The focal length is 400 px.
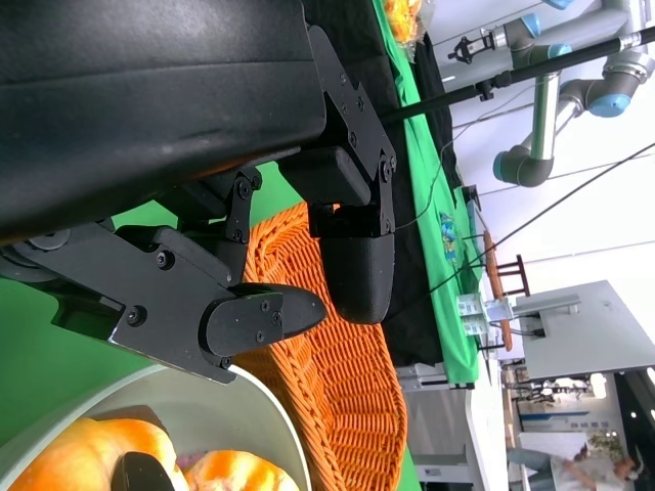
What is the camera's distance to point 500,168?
1447mm

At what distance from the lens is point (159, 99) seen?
0.060 metres

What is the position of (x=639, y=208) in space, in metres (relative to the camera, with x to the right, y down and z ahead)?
(1.287, -0.162, 1.673)

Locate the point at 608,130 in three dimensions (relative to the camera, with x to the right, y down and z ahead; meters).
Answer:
(1.095, -0.464, 1.584)

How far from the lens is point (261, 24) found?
76 mm

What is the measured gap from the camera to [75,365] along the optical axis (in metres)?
0.228

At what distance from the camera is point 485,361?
1385 millimetres

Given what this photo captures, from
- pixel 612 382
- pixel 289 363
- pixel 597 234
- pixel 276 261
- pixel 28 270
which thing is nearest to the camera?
pixel 28 270

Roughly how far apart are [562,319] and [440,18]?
108.2cm

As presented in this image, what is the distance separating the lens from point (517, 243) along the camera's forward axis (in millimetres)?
1899

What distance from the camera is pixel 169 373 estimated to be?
0.686 feet

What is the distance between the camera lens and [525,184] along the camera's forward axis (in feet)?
4.606

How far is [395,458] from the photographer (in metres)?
0.406

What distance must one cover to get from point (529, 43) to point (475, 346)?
929 millimetres

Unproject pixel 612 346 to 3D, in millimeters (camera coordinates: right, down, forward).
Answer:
(819, 295, 1168)

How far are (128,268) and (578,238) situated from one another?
207.4 cm

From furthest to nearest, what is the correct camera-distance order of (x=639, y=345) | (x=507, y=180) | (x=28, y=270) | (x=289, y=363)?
(x=507, y=180) → (x=639, y=345) → (x=289, y=363) → (x=28, y=270)

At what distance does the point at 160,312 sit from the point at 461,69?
59.44 inches

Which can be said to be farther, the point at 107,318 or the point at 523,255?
the point at 523,255

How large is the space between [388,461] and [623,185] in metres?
1.767

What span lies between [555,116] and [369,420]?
1.197 m

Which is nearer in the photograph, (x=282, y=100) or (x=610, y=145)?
(x=282, y=100)

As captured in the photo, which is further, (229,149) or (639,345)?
(639,345)
